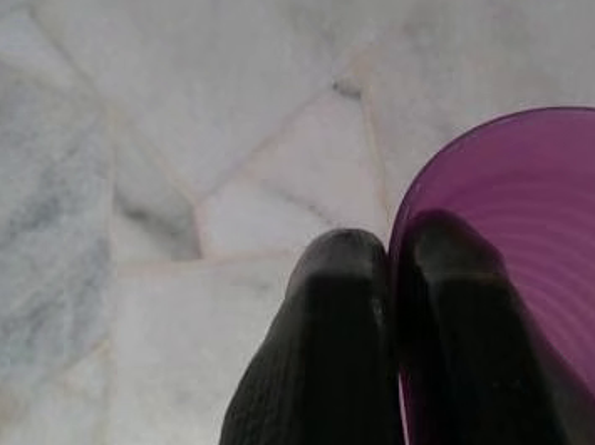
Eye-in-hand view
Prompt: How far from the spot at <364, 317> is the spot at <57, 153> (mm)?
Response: 792 millimetres.

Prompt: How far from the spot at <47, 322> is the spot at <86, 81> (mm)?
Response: 279 millimetres.

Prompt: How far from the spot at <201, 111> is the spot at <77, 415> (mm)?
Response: 361 millimetres.

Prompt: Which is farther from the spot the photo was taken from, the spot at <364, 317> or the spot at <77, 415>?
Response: The spot at <77, 415>.

